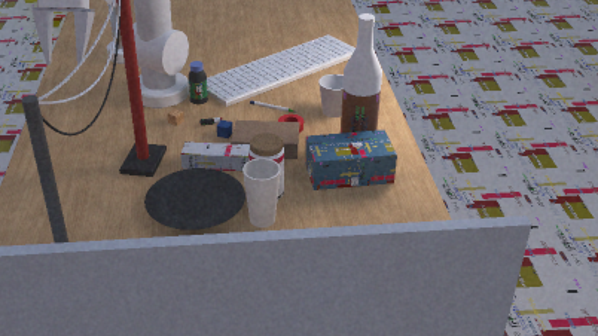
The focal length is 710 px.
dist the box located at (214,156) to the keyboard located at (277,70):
0.43 meters.
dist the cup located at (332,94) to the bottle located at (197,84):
0.32 meters.
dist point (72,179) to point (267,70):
0.58 meters.
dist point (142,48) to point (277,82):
0.34 meters.
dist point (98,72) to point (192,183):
0.56 meters.
